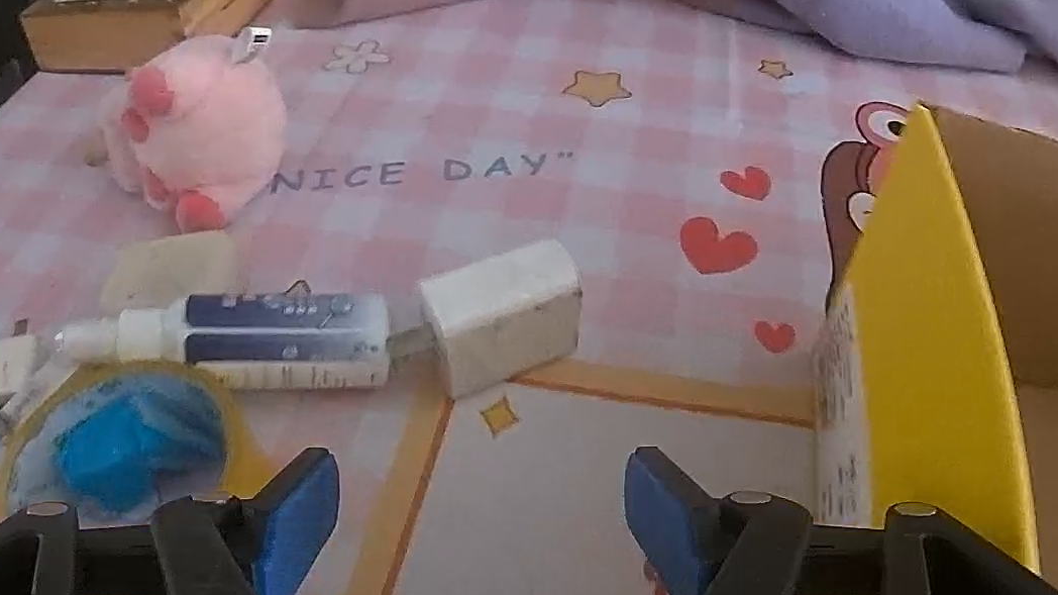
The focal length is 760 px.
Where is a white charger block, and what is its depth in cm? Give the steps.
Location: (504, 314)
Endpoints: (434, 341), (582, 292)
Size in pixels = √((582 - 434)² + (341 - 292)²) = 156 px
Real size ≈ 5.2 cm
Distance = focal length · real size / size in pixels = 760 · 5.2 / 156 = 25.3 cm
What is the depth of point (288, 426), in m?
0.260
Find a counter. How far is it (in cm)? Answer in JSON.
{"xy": [554, 97], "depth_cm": 38.3}
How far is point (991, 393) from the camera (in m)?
0.122
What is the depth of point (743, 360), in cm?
26.9
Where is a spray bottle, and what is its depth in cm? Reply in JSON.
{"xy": [261, 331], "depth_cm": 24.0}
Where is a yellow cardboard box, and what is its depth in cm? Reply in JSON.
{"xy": [948, 339], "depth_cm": 14.7}
